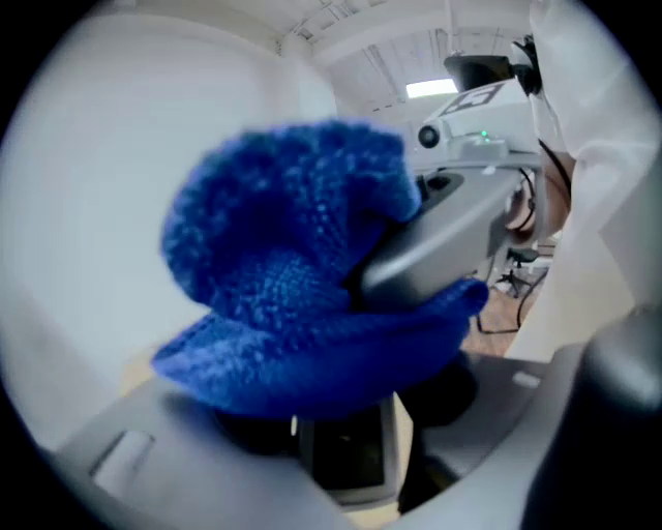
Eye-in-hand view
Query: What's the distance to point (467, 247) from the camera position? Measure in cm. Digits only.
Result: 5.8
